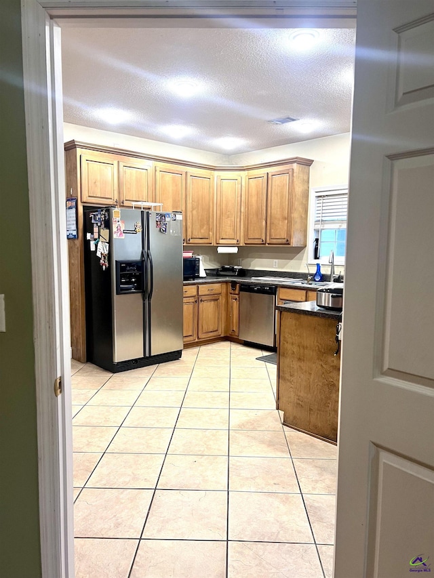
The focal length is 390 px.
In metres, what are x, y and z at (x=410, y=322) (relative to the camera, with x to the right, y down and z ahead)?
(0.51, 0.09, 1.03)

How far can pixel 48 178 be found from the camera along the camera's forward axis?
1.18m

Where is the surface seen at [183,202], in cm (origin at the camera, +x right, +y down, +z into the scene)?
(-46, -118, 527)

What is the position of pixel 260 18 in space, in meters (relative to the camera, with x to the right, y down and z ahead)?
(0.13, -0.81, 1.16)

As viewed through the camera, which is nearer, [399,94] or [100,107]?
[399,94]

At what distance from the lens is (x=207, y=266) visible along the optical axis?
6137 mm

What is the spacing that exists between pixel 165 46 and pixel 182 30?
0.82 ft

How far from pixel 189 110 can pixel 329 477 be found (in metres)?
3.54

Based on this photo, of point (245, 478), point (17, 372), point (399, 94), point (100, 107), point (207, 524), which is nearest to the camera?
point (399, 94)

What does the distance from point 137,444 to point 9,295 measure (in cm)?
181

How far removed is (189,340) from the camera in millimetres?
5172

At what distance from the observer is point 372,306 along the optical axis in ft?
3.60

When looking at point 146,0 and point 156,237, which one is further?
point 156,237

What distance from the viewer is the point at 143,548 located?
177 centimetres

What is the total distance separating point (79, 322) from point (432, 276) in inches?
162

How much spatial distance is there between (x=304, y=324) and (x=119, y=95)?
270 centimetres

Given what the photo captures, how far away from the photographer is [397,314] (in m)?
1.05

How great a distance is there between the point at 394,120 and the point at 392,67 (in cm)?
14

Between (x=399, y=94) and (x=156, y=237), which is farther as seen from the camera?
(x=156, y=237)

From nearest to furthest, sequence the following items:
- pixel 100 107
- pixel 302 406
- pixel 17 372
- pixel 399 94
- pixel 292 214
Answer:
pixel 399 94
pixel 17 372
pixel 302 406
pixel 100 107
pixel 292 214

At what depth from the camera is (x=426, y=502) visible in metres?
1.03

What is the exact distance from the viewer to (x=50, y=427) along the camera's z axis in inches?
49.4

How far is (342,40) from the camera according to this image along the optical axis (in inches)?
101
